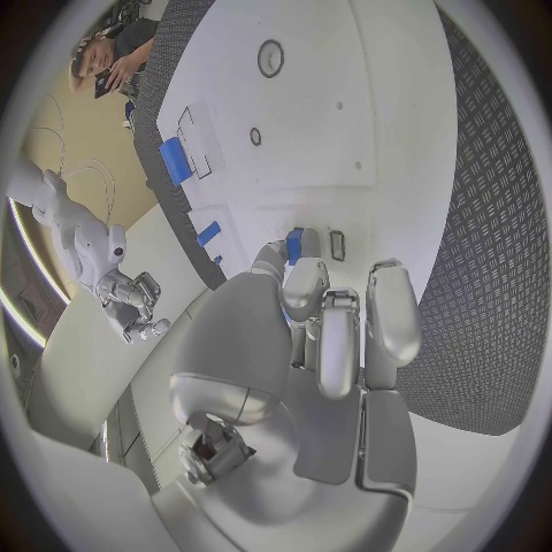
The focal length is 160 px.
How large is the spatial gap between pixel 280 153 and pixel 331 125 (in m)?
0.045

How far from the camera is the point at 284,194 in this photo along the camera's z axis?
0.128m

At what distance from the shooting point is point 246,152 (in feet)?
0.417

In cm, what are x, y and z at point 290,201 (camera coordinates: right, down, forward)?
(1.0, -5.2, 12.8)

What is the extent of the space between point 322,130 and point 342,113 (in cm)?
1.6

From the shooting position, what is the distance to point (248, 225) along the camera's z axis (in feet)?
0.601

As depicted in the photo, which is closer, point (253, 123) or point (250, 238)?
point (253, 123)

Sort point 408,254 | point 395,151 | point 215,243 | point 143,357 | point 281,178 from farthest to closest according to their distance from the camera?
point 143,357
point 215,243
point 281,178
point 408,254
point 395,151

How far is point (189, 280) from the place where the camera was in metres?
1.364

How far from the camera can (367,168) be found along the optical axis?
0.078m

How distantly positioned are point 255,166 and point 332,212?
0.077 meters

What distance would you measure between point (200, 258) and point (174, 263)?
108.4 centimetres

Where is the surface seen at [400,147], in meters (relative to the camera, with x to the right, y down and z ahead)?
(0.071, -0.060, 0.062)

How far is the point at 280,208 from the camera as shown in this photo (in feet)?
0.455

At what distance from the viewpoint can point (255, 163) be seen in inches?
5.03

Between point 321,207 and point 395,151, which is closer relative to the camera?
point 395,151

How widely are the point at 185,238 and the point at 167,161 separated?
0.807 feet

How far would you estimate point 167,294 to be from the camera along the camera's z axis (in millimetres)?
1208

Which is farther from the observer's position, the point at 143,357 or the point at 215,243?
the point at 143,357

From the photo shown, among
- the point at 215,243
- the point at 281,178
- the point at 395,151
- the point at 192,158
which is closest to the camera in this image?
the point at 395,151

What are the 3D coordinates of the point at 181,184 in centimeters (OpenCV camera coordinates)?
(-19.2, -14.8, 25.4)

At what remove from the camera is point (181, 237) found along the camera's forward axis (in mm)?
424

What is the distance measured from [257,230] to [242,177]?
0.167 feet
